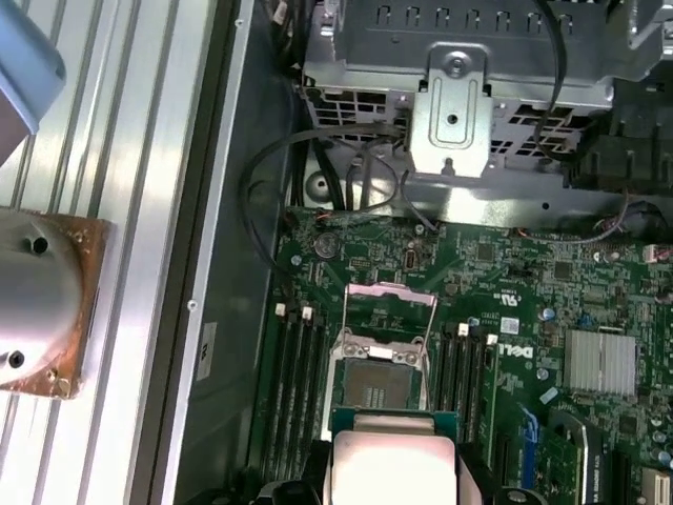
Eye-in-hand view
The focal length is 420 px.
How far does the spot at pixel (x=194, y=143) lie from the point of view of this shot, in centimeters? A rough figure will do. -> Around 19 cm.
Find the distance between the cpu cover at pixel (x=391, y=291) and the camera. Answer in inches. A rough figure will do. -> It's 11 in away.
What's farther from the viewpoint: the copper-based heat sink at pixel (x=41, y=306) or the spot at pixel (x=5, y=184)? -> The spot at pixel (x=5, y=184) is the more distant one.
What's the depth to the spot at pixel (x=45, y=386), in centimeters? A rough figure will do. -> That's 35 cm.
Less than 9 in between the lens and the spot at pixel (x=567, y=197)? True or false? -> False
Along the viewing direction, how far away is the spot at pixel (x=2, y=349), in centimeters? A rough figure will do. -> Depth: 31 cm.
